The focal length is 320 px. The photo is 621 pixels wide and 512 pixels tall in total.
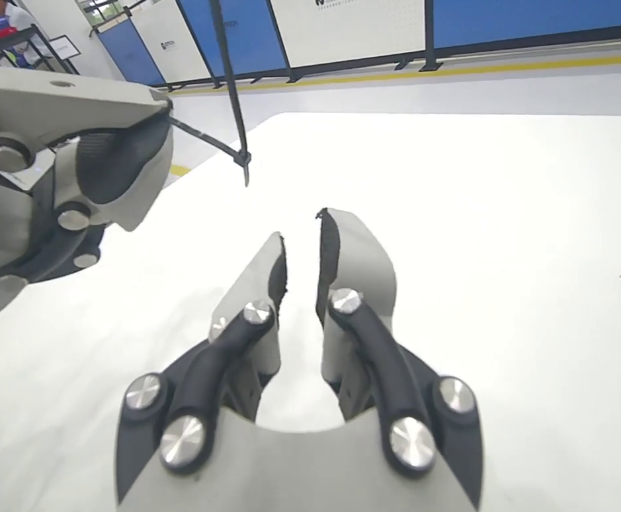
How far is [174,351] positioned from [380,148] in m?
0.33

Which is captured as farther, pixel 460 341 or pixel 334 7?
pixel 334 7

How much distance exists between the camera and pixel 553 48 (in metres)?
1.63

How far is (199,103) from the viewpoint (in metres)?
3.12

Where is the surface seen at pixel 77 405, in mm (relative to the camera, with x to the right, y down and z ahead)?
(-192, 122, 248)

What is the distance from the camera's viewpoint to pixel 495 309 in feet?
0.69

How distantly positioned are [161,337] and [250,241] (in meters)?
0.13

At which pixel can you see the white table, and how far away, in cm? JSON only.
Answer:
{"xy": [475, 203], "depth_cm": 27.8}

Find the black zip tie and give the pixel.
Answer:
[241, 157]

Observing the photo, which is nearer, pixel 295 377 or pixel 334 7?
pixel 295 377

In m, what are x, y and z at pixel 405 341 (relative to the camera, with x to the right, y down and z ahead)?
(0.067, 0.059, 0.213)

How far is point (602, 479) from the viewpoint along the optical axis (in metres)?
0.14

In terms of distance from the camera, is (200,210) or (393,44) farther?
(393,44)

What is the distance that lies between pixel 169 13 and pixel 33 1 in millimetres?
2007

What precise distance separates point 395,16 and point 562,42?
102.4 centimetres

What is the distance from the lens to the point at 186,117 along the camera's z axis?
9.617 ft

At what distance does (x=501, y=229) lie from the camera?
25.0 cm

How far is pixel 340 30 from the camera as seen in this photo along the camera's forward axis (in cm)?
229.2

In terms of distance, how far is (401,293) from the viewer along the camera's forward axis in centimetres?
23.8
